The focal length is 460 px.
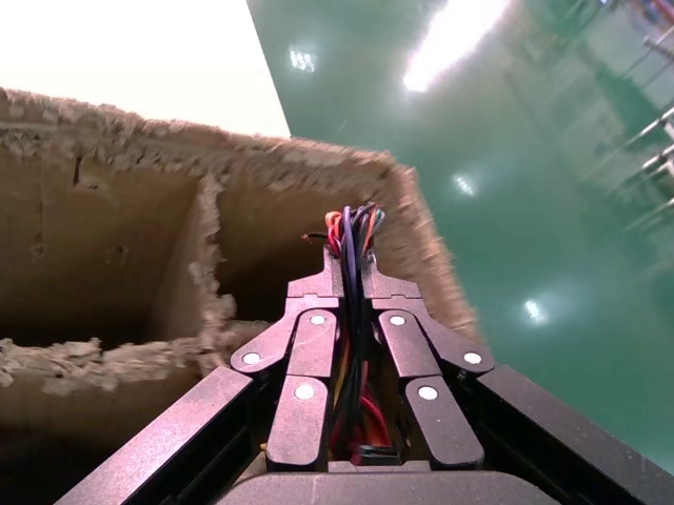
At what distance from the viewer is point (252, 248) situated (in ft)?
0.813

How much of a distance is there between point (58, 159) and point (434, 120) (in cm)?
241.9

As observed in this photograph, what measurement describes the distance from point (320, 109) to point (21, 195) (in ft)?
6.229

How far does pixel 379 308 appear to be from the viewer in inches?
4.82

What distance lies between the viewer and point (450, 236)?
6.559 feet

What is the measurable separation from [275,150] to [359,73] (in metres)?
2.268

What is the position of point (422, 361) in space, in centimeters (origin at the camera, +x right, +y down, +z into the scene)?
(1.8, 2.3, 9.9)

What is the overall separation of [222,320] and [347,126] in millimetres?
1934

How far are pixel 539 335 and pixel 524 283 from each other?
0.245m

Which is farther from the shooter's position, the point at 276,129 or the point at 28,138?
the point at 276,129

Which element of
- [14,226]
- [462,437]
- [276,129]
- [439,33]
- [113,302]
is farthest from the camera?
[439,33]

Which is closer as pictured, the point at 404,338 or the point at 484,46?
the point at 404,338

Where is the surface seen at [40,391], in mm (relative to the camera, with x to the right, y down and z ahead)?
(-93, 44, 138)

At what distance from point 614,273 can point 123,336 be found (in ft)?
9.086

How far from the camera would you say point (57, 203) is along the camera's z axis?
0.188 meters

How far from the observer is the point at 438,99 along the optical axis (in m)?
2.563

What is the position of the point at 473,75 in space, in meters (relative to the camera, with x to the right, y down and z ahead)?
(0.848, -1.107, 2.908)

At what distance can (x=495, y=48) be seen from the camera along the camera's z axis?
3.287 metres

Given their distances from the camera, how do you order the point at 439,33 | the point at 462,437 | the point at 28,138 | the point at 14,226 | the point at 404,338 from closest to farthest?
the point at 462,437, the point at 404,338, the point at 28,138, the point at 14,226, the point at 439,33

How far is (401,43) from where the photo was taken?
8.781 ft

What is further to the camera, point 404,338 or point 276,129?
point 276,129

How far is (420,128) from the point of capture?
2.308m

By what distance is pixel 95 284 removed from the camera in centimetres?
24.0
